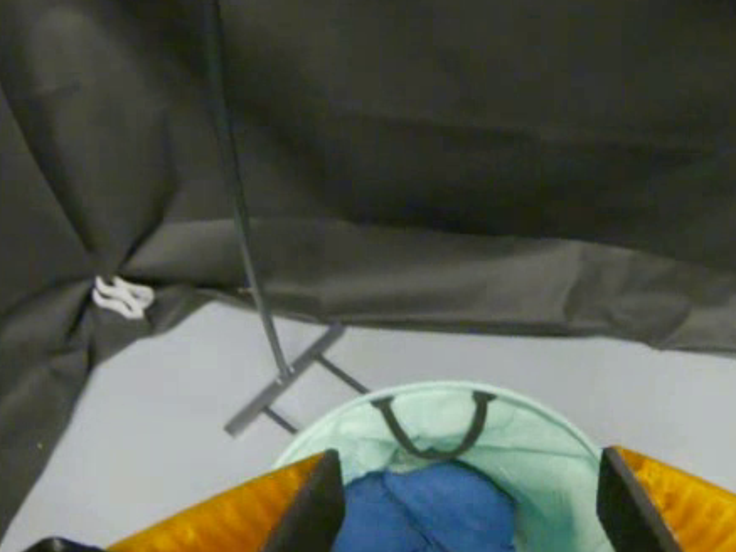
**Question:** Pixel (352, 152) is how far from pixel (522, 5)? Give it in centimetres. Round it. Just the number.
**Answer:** 31

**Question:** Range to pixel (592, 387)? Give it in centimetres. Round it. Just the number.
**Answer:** 93

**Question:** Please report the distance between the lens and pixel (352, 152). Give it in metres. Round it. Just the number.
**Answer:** 0.69

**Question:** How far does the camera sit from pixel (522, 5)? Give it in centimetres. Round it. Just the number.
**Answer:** 46

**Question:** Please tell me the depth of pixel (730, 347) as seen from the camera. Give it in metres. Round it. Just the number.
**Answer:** 0.90

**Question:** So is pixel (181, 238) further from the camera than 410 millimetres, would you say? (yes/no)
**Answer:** Yes

